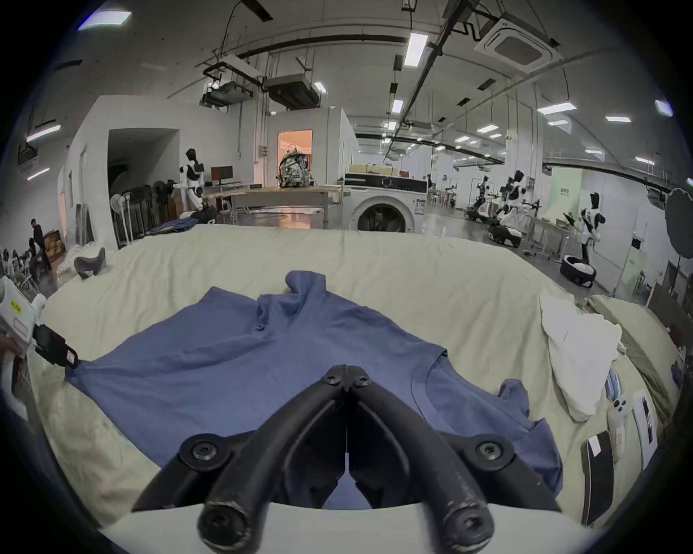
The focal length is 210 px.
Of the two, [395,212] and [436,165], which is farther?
[436,165]

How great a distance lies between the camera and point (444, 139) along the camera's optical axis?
236.69 inches

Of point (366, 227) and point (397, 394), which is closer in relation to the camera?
point (397, 394)

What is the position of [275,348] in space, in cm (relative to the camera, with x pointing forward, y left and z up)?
(28.4, 10.6, -10.7)

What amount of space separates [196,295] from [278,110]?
7.26 metres

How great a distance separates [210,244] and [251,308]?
1.645ft

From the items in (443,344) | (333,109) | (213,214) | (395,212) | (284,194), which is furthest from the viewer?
(333,109)

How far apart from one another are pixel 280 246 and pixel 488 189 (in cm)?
684.6

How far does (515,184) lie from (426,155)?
449.9 cm

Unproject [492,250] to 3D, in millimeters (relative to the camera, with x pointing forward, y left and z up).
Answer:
(784, -666, 120)

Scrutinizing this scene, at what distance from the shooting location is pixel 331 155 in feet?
17.91

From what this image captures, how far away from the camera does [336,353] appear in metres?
0.28

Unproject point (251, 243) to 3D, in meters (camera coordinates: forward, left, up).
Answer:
(0.693, 0.349, 0.124)

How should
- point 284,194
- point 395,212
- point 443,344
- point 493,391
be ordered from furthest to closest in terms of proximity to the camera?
point 395,212 → point 284,194 → point 443,344 → point 493,391

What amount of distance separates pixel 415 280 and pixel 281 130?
22.644ft

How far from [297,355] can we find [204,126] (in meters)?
6.32

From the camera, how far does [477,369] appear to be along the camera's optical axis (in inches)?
9.81

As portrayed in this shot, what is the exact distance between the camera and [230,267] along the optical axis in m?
0.51

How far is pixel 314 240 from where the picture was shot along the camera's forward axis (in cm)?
74.9

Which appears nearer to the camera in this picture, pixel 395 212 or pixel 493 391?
pixel 493 391

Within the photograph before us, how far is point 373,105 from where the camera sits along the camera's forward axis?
19.108 ft

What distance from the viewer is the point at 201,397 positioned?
19.0 cm

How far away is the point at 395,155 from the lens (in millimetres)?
6770
